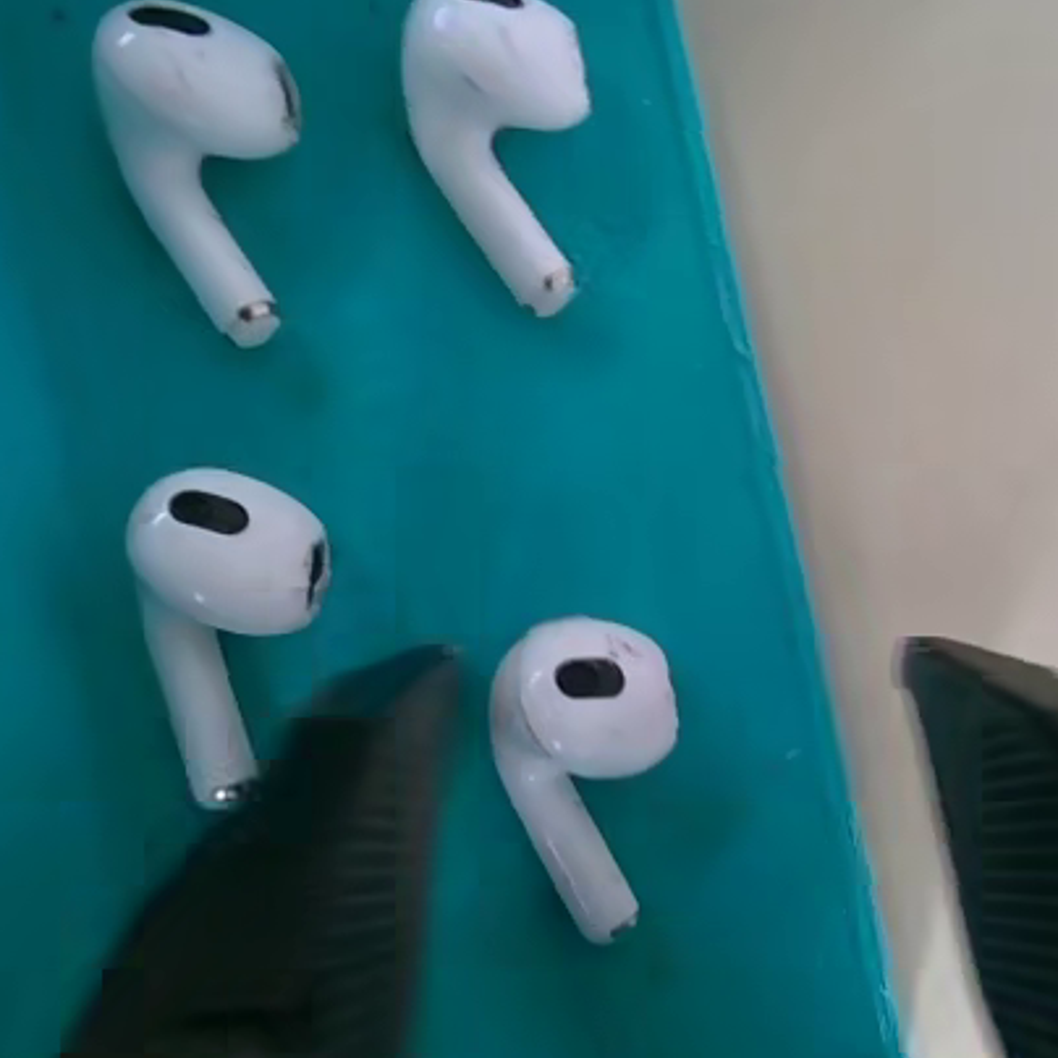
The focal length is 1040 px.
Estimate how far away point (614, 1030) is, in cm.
11.1
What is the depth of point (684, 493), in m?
0.116
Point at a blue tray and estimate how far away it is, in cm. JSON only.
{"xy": [509, 472], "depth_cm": 11.4}
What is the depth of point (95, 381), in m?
0.105
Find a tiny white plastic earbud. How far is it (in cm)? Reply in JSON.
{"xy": [580, 695], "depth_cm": 10.0}
